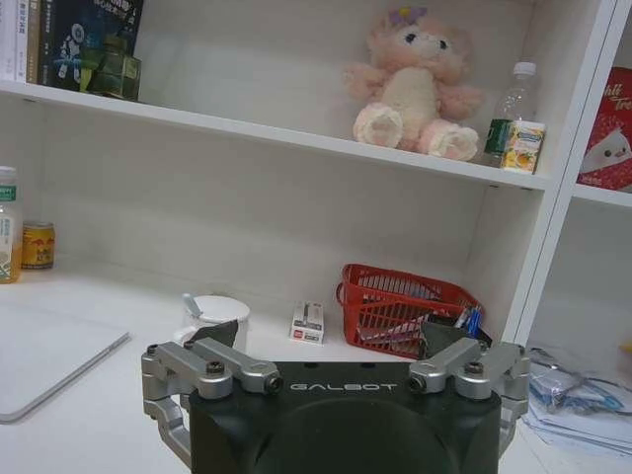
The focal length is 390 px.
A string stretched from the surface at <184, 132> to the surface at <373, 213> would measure 44.1 cm.
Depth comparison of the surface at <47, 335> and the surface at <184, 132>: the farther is the surface at <184, 132>.
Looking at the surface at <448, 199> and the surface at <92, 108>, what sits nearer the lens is the surface at <92, 108>.
